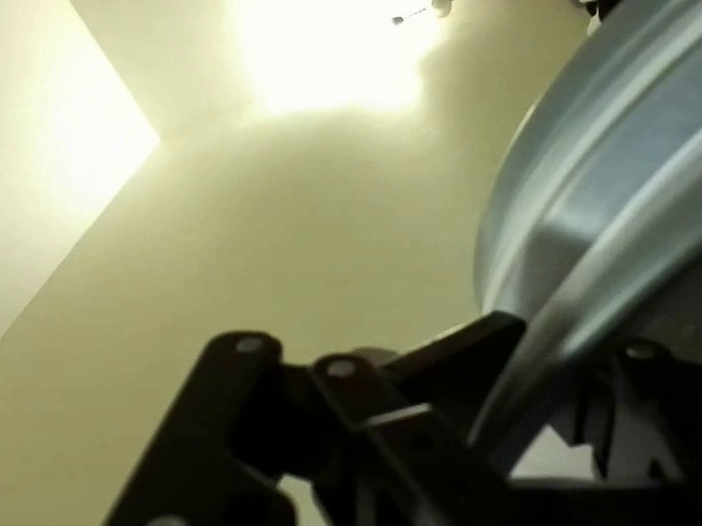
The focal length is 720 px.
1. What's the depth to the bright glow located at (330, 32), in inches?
Approximately 157.2 in
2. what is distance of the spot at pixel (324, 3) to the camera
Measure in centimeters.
Approximately 393.6 cm
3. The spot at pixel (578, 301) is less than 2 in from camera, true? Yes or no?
No
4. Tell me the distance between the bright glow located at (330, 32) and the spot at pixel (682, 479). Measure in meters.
Approximately 4.124 m
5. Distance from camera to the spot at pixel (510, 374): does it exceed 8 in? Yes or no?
No
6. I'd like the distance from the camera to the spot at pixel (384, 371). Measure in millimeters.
Approximately 122 mm
